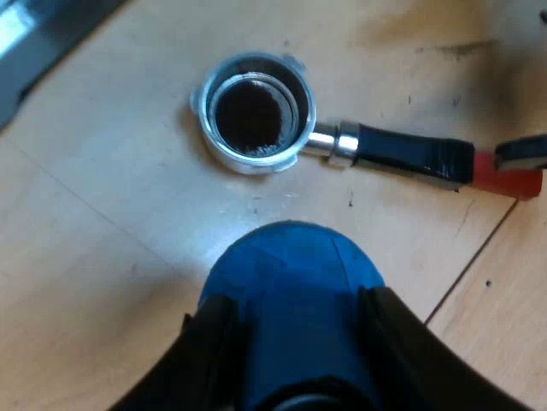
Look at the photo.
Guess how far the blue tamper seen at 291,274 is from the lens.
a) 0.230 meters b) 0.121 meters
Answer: b
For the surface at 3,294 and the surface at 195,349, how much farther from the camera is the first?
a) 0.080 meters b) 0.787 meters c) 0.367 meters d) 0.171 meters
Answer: d
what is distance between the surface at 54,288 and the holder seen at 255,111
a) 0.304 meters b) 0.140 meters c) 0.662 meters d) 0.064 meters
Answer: b
